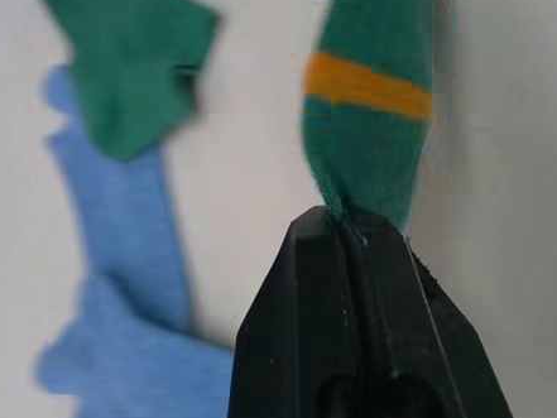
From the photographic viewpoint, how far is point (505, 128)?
14.6 cm

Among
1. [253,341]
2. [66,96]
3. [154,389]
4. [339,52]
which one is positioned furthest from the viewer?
[66,96]

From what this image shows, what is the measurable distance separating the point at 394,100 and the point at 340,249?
37mm

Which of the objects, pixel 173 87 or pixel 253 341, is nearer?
pixel 253 341

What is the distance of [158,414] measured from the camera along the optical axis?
22.7cm

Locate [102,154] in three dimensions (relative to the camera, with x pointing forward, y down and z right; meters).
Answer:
(0.273, -0.030, -0.096)

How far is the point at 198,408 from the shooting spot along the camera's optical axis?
8.26 inches

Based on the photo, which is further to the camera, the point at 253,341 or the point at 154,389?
the point at 154,389

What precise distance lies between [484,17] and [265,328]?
132 millimetres

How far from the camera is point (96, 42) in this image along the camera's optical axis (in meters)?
0.28

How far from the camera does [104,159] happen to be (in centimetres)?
27.8

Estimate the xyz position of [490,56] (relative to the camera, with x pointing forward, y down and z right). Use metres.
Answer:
(0.149, -0.047, 0.066)

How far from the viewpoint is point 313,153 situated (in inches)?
3.71

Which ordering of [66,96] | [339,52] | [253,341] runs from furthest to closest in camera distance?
[66,96], [339,52], [253,341]

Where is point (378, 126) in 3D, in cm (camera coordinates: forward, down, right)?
(9.4, -1.6, 1.9)

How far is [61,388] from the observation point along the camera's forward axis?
28.0cm

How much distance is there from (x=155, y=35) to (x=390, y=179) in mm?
184

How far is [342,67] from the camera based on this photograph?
0.301 feet

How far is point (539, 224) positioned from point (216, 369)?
0.13 m

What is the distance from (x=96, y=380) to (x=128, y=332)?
0.04 meters

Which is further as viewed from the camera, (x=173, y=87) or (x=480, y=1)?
(x=173, y=87)

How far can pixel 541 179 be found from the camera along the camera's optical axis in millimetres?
140

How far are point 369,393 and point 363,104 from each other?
0.171 ft
